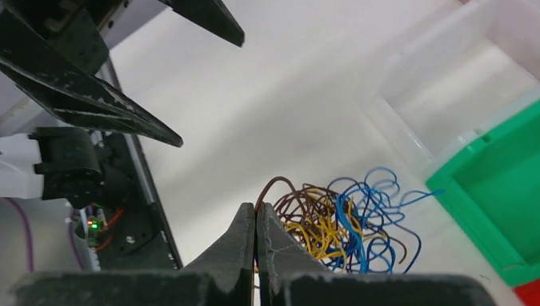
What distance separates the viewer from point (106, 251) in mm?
490

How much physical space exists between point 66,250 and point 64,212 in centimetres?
6.3

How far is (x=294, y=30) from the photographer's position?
1.705ft

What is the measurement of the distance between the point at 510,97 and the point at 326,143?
0.209 metres

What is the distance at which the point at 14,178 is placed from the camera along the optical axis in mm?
367

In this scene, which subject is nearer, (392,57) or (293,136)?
(392,57)

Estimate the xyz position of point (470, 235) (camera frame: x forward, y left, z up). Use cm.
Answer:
(33.5, -19.4, -8.1)

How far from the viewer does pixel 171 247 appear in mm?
471

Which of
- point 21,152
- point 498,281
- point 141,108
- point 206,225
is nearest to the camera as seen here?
point 141,108

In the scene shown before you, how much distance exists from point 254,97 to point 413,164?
0.776ft

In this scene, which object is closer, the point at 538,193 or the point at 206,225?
the point at 538,193

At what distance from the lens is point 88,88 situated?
0.603ft

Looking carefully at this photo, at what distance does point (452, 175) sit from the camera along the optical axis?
341mm

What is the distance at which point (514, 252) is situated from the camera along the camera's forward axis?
307 mm

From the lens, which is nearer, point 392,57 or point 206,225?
point 392,57

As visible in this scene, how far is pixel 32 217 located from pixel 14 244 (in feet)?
0.181

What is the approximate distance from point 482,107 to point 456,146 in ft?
0.354

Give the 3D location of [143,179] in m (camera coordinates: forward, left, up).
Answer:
(0.512, 0.190, -0.040)

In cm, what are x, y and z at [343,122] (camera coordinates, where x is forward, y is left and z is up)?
(44.7, -9.4, 3.8)

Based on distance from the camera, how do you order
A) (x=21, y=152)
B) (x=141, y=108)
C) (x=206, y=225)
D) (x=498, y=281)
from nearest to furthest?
(x=141, y=108) < (x=498, y=281) < (x=21, y=152) < (x=206, y=225)

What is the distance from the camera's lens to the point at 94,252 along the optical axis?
1.639 ft

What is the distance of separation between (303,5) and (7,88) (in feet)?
1.882

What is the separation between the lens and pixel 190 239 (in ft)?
1.522
